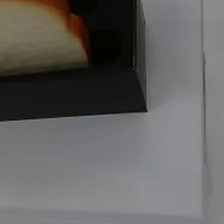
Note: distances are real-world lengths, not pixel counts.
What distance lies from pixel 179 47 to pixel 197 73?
31 mm

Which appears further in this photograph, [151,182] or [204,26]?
[204,26]

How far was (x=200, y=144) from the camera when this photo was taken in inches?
11.75

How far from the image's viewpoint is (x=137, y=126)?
313mm

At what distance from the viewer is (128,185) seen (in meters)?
0.30

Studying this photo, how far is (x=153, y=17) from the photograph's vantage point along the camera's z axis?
13.81 inches

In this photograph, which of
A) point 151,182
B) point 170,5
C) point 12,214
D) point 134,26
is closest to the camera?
point 134,26

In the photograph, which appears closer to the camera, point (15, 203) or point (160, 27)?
point (15, 203)

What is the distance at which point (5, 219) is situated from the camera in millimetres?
398

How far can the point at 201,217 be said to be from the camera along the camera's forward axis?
278 mm

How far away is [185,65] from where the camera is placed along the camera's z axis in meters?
0.33

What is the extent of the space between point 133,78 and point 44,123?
10.6cm

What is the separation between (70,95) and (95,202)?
0.284ft

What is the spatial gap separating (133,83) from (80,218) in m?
0.14

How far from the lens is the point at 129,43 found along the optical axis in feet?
0.87

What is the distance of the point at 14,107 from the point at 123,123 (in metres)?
0.09

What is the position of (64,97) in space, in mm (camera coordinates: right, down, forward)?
(-37, -11, 293)

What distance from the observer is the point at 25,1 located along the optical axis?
0.22m

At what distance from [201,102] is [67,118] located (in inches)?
4.58

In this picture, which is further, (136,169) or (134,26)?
(136,169)

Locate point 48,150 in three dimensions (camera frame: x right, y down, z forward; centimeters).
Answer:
(-5.4, 3.3, 32.1)

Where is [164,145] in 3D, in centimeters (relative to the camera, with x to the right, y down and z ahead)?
(4.2, 2.8, 30.3)

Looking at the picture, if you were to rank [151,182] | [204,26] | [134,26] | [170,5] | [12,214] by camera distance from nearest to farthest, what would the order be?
[134,26] < [151,182] < [12,214] < [170,5] < [204,26]
